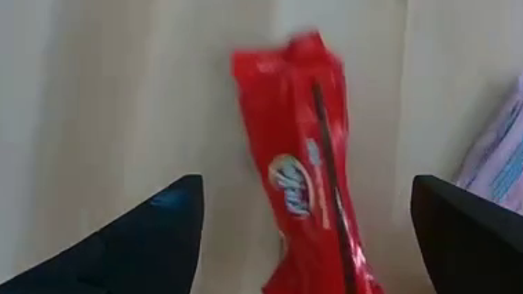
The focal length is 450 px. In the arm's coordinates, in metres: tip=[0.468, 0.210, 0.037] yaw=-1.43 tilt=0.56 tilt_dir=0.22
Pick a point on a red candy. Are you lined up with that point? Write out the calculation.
Red candy: at (312, 204)
Going straight down, the gripper lands at: (319, 205)
Gap right in the image ≈ -0.002 m
Gap up in the image ≈ 0.000 m
Image right, in the arm's axes = (cos(yaw), sin(yaw)) = (cos(-1.43), sin(-1.43)) = (0.140, -0.990)
Image up, in the arm's axes = (-sin(yaw), cos(yaw)) = (0.990, 0.140)
Move = gap right · image right + gap up · image up = -0.002 · (0.140, -0.990) + 0.000 · (0.990, 0.140) = (0.000, 0.002) m
Goal = tip + move = (0.468, 0.210) + (0.000, 0.002) = (0.468, 0.212) m
Length of the move = √(0.000² + 0.002²) = 0.002 m
Lined up (within 0.02 m)? 0.002 < 0.02, so yes
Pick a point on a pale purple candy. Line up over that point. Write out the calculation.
Pale purple candy: at (522, 140)
Going straight down, the gripper lands at: (319, 205)
Gap right in the image ≈ 0.063 m
Gap up in the image ≈ 0.020 m
Image right, in the arm's axes = (cos(yaw), sin(yaw)) = (cos(-1.43), sin(-1.43)) = (0.140, -0.990)
Image up, in the arm's axes = (-sin(yaw), cos(yaw)) = (0.990, 0.140)
Move = gap right · image right + gap up · image up = 0.063 · (0.140, -0.990) + 0.020 · (0.990, 0.140) = (0.029, -0.060) m
Goal = tip + move = (0.468, 0.210) + (0.029, -0.060) = (0.497, 0.150) m
Length of the move = √(0.029² + (-0.060)²) = 0.067 m
Lined up before the move (within 0.02 m)? 0.067 ≥ 0.02, so no
